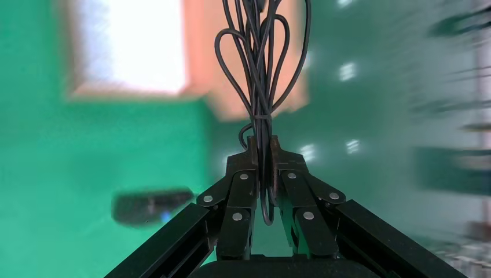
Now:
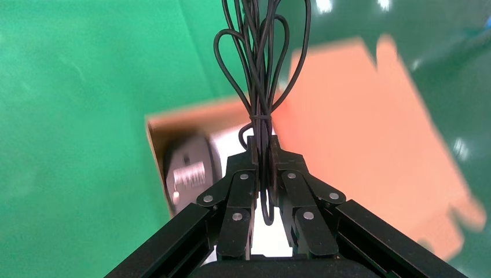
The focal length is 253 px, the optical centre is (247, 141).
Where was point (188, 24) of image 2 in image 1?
out of view
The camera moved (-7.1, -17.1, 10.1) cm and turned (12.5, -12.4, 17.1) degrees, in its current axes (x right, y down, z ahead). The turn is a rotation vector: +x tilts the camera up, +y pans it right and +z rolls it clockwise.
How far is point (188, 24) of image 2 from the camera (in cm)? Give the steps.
Match in image 1: out of view, so can't triangulate
Depth by eye: about 53.3 cm
